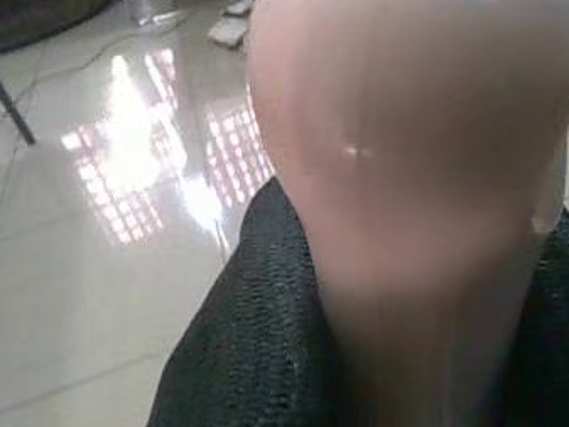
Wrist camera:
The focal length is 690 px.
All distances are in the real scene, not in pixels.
[INFO] pixel (16, 409) to pixel (492, 318) dist: 1160 mm
[INFO] pixel (429, 345) to pixel (129, 206) dist: 1404 mm
[INFO] pixel (237, 350) to pixel (480, 387) dist: 25 mm
[INFO] farther from camera (pixel (129, 206) vs pixel (515, 358)): pixel (129, 206)
[INFO] farther target (pixel (492, 318), pixel (16, 409)): pixel (16, 409)
[INFO] depth to pixel (429, 345): 61 mm
